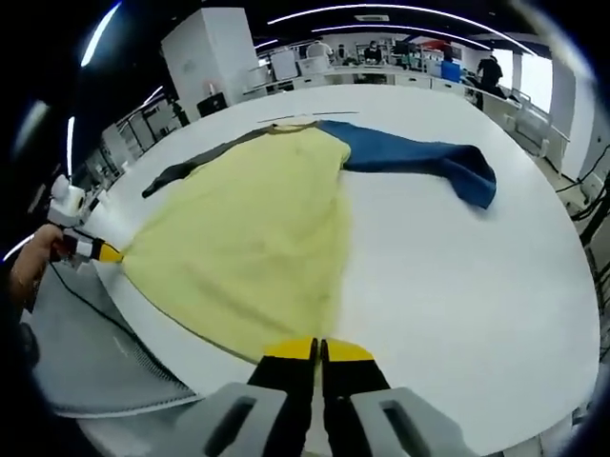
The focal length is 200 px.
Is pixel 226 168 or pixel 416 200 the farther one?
pixel 226 168

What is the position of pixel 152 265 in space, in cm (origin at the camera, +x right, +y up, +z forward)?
(-22.0, -2.9, 20.8)

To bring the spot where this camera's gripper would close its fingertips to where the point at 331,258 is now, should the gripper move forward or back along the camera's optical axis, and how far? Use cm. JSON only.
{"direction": "forward", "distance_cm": 4.0}

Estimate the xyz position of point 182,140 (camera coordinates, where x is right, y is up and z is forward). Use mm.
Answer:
(-634, 495, 717)

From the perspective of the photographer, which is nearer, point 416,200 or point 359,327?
point 359,327

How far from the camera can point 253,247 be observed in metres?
0.19

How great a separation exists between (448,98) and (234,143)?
0.81m

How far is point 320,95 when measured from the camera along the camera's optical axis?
24.56 inches

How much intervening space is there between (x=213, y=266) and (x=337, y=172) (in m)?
0.18

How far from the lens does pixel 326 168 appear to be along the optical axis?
9.60 inches

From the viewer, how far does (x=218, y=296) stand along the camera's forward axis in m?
0.16

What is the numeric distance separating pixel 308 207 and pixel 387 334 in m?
0.14

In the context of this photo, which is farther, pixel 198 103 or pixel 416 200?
pixel 198 103

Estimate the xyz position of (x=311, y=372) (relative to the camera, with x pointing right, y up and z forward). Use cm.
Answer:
(-0.2, -5.5, 7.3)

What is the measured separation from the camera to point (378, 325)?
0.13 metres

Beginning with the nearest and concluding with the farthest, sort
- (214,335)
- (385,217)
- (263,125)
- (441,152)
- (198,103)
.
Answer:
(214,335), (385,217), (441,152), (263,125), (198,103)

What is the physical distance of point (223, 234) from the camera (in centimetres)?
20.9

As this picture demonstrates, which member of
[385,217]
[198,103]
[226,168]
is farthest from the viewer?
[198,103]

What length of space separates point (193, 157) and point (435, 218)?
1.877 feet

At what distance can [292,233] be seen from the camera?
0.19 meters

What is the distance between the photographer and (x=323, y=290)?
151mm

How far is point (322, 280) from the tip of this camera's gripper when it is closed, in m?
0.04

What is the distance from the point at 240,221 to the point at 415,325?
0.20m

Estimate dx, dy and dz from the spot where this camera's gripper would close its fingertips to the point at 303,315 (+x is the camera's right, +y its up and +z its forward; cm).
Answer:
(-2.0, 0.3, 1.3)

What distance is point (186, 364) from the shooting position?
0.13 meters

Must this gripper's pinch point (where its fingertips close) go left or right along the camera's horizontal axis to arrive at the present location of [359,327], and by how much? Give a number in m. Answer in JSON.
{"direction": "right", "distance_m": 0.020}

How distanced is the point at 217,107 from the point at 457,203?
2932mm
